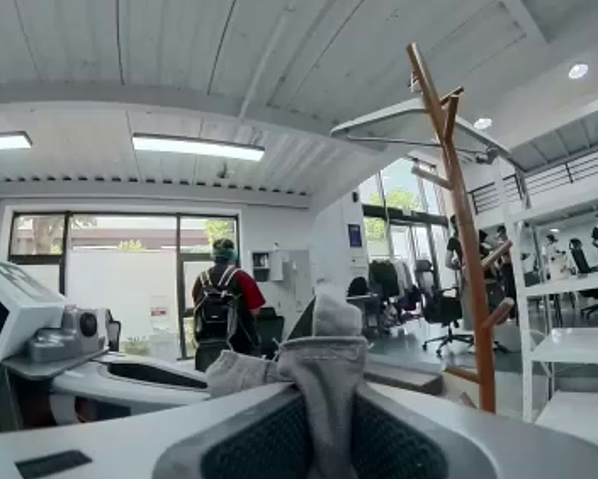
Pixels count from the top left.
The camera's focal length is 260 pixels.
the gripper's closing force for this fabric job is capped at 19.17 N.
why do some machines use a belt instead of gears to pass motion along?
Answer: belts run quietly, absorb shocks and can link shafts that are far apart.
Okay, the spot at pixel (549, 208) versus the spot at pixel (320, 264): which one's closer to the camera? Return JSON.
Answer: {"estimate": "spot at pixel (549, 208)"}
In this picture, how far from the camera is the spot at pixel (175, 342)? [metres] Return JSON.
Answer: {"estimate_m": 3.01}
How far is the spot at pixel (564, 338) from me, looking through this camera? [metres] Return JSON.
Answer: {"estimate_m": 1.03}
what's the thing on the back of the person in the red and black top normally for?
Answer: it's a backpack, used for carrying belongings hands-free.
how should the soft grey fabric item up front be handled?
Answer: grip it gently but firmly so it doesn't slip out or get stretched.
Where along the depth axis is the coat rack at pixel (473, 276), counting from the camera? [metres] Return JSON.
Answer: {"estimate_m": 0.42}
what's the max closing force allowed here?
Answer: 19.17 N
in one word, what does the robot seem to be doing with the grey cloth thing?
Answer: holding
